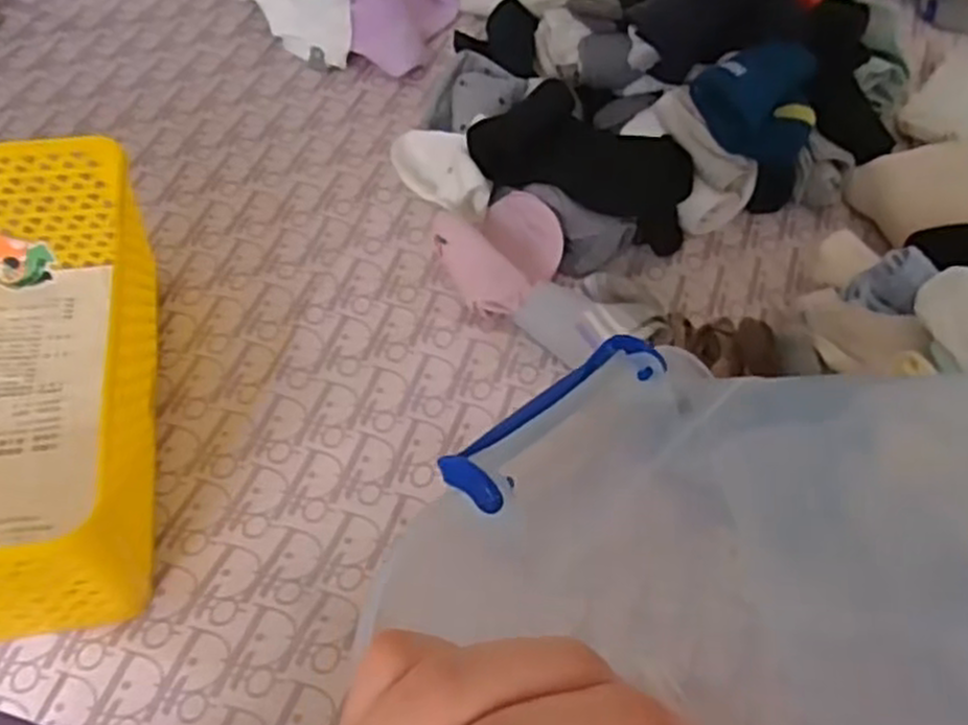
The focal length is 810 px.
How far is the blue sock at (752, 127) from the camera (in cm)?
60.7
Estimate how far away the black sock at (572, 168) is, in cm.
60.7
